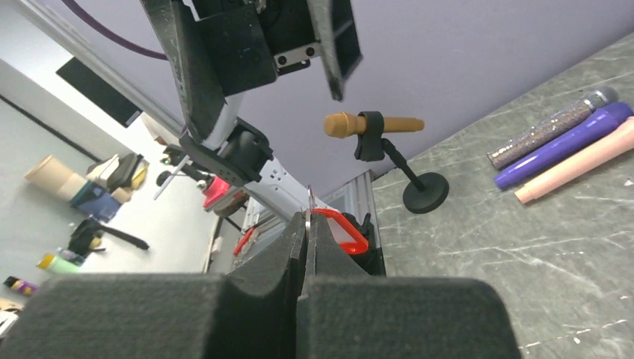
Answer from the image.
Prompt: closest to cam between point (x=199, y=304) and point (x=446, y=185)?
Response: point (x=199, y=304)

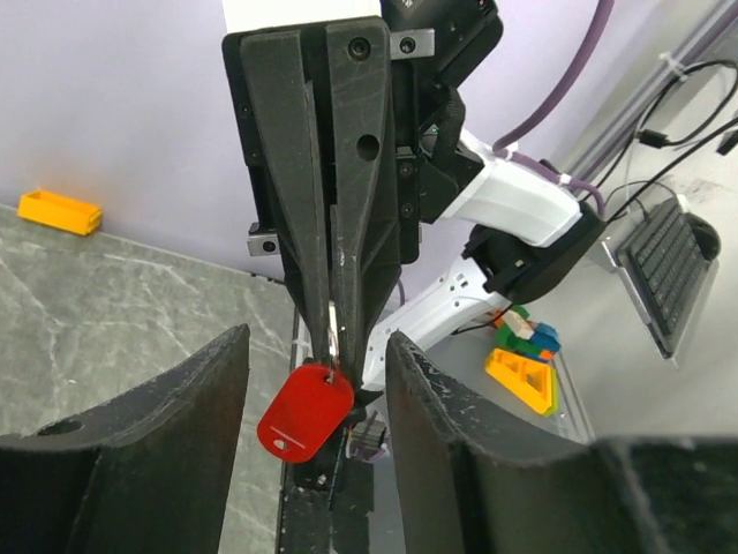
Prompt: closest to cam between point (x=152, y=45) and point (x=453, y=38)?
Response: point (x=453, y=38)

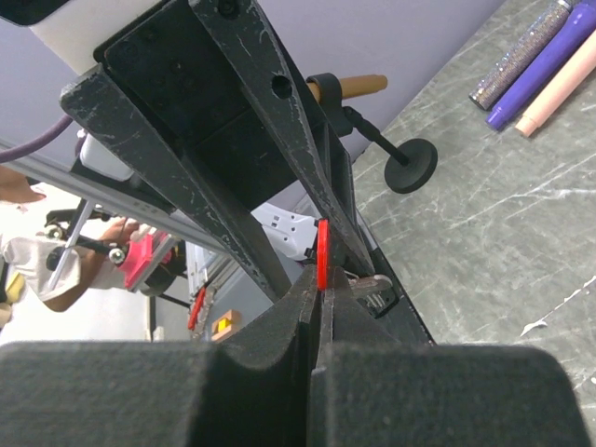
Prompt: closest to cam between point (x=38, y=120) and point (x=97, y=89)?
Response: point (x=97, y=89)

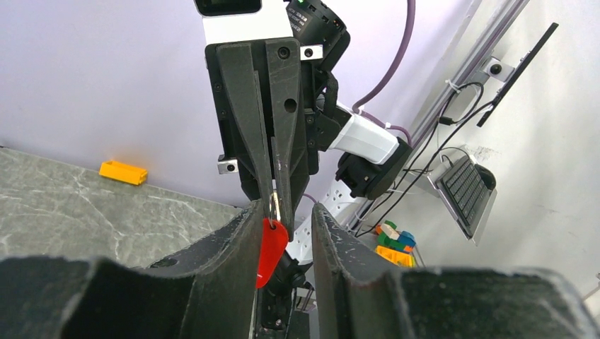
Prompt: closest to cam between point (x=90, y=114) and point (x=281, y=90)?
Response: point (x=281, y=90)

